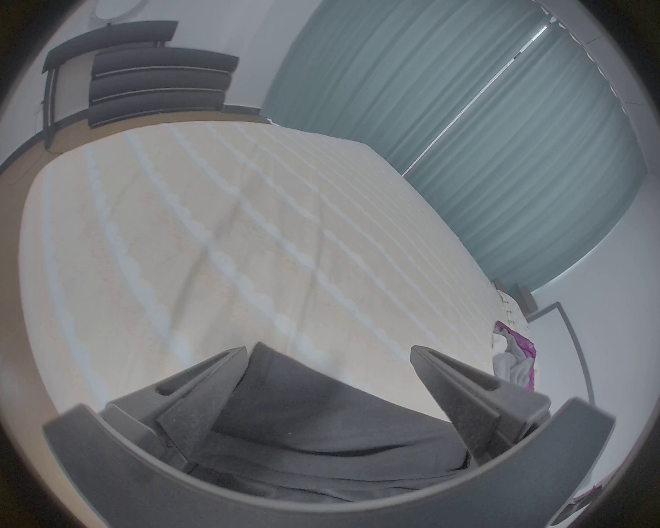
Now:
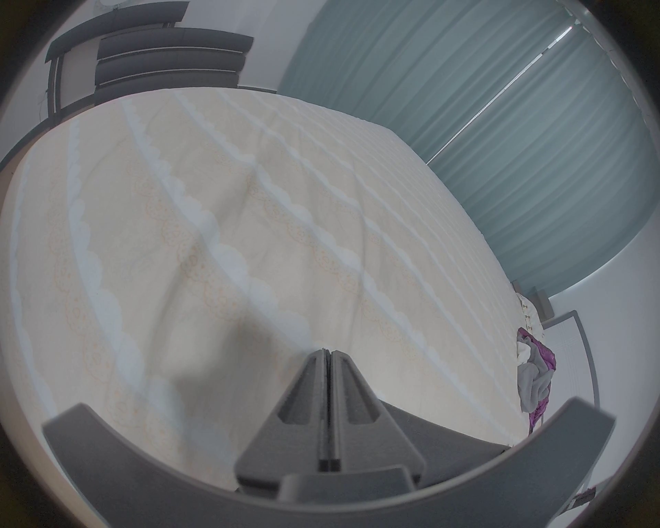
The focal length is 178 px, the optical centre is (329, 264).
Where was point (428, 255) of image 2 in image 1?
[383, 257]
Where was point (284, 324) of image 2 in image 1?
[257, 301]
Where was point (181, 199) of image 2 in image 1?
[189, 222]
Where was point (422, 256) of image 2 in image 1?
[376, 258]
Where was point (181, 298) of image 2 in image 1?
[194, 283]
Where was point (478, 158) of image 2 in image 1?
[452, 166]
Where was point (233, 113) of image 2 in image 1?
[220, 148]
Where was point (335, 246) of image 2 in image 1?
[296, 252]
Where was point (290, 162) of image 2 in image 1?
[265, 190]
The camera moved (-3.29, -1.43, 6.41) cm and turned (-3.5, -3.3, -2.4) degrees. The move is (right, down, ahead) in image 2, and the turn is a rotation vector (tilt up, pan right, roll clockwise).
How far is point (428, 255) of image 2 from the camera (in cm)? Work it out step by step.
Same point in image 1: (383, 257)
Lens distortion: too large to triangulate
Estimated depth ~ 25.7 cm
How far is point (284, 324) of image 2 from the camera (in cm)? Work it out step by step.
Same point in image 1: (257, 301)
Lens distortion: small
Without the rotation = (257, 301) rotated by (3.5, 3.3, 2.4) degrees = (268, 286)
Parallax in y = 286 - 324 = -38 px
Pixels from centre = 286 - 264 = 22 px
Depth = (focal length * move down - pixels from centre * move ahead) / parallax = (178 * (-1.43) - 22 * 6.41) / (-38) = (-254.54 - 141.02) / (-38) = -395.56 / (-38) = 10.4 cm
